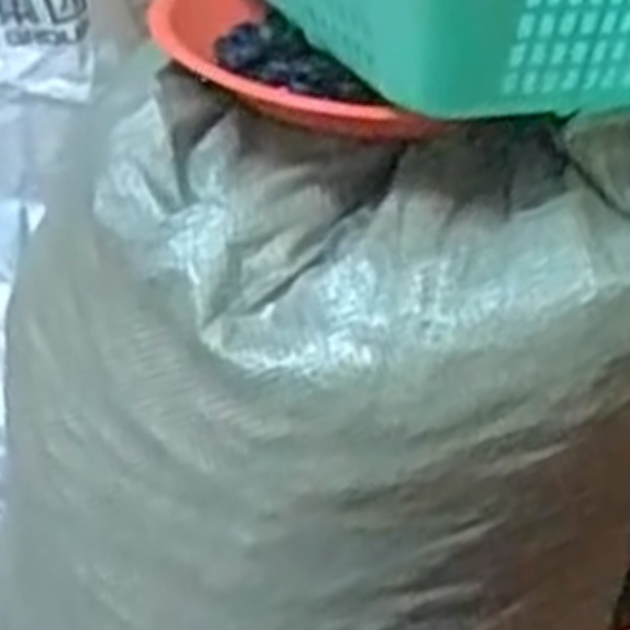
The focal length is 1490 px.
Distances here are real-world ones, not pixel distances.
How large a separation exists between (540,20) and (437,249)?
10.3cm

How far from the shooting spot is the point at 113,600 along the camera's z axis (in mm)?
699

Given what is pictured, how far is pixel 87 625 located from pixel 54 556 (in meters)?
0.037

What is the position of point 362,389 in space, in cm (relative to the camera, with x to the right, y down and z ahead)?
(1.9, 2.9, 57.5)

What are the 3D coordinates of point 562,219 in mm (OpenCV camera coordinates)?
(97, -38, 580)

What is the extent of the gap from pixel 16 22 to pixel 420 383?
0.367m

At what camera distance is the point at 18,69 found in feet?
2.752

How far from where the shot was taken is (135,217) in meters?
0.624

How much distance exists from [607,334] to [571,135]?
9.2 centimetres

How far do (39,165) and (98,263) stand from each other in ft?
0.795

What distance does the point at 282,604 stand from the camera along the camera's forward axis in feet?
2.100

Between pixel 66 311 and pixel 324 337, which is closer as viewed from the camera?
pixel 324 337

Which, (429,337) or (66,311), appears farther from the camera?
(66,311)

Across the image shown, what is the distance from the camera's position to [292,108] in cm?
58.4

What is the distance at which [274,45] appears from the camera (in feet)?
2.178

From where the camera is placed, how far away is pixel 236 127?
65.2 cm

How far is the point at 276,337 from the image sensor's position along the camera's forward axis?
1.935 ft

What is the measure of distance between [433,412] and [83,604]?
233 millimetres

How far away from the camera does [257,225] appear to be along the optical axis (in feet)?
1.998

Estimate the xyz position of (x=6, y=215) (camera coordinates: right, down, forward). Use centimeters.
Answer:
(-17.6, -5.7, 87.7)
